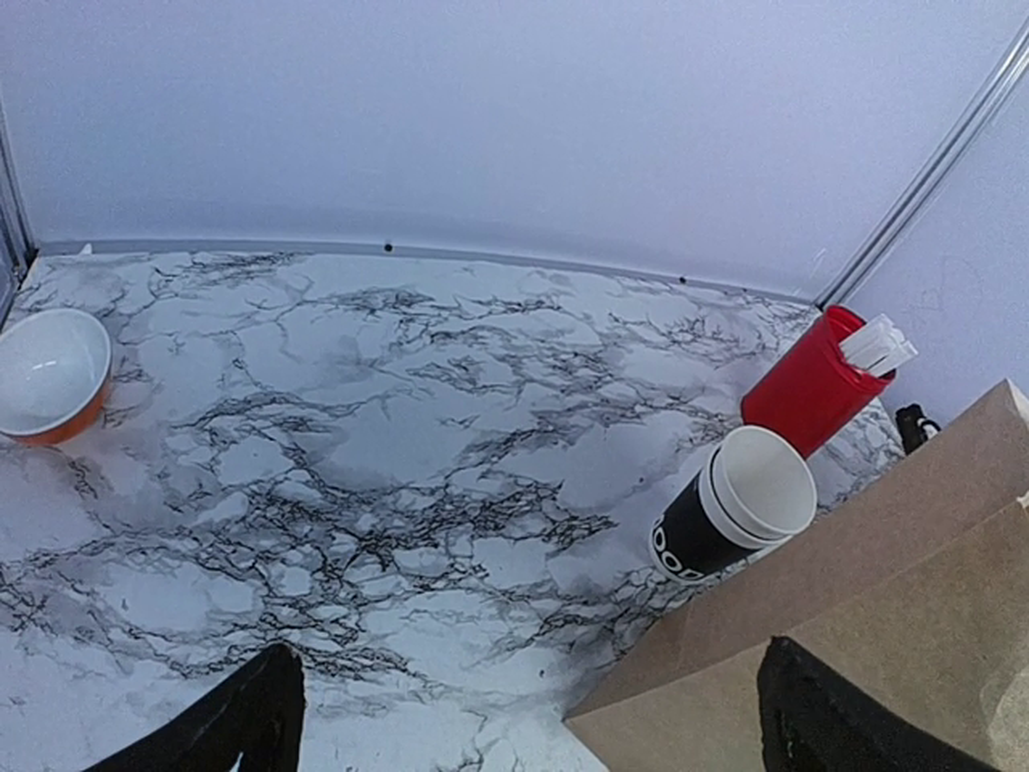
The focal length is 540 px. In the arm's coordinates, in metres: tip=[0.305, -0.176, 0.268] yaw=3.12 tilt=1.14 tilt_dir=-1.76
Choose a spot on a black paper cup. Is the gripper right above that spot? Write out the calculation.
Black paper cup: at (751, 497)
Going straight down, the gripper lands at: (390, 737)
Offset right in the picture ≈ 0.222 m
Offset up in the picture ≈ 0.152 m
Picture right, in the arm's axes = (cos(yaw), sin(yaw)) = (cos(3.12), sin(3.12)) = (-1.000, 0.022)
Picture up, in the arm's axes = (-sin(yaw), cos(yaw)) = (-0.022, -1.000)
Move = offset right × picture right + offset up × picture up = 0.222 × (-1.000, 0.022) + 0.152 × (-0.022, -1.000) = (-0.225, -0.147) m
Goal = tip + move = (0.305, -0.176) + (-0.225, -0.147) = (0.080, -0.323) m
Distance to move = √((-0.225)² + (-0.147)²) = 0.269 m
Lined up (within 0.02 m)? 0.269 ≥ 0.02, so no
